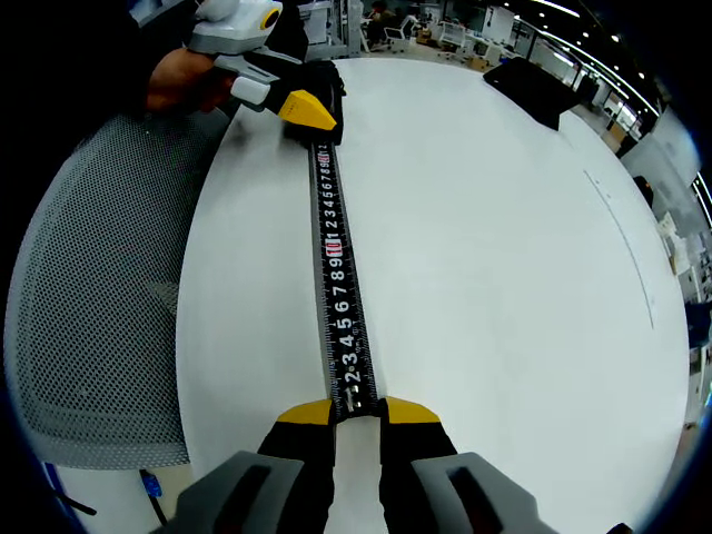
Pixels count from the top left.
how far is the point at (386, 249) from the blade at pixel (336, 268) in real life
(Unit: cm)

4.0 cm

what depth is the point at (457, 424) at
(Unit: cm)

11.9 cm

The point at (342, 322) and the point at (168, 323): distance? (Unit: cm)

15.3 cm

How far does the point at (168, 323) lie from the point of view of this shot? (Unit: cm)

14.9 cm

Checking: how far is the point at (386, 249) from my camera right now? (Unit: cm)

16.2 cm

What's the distance from my viewpoint to the blade at pixel (336, 268)? (Unit: cm)

14.4 cm

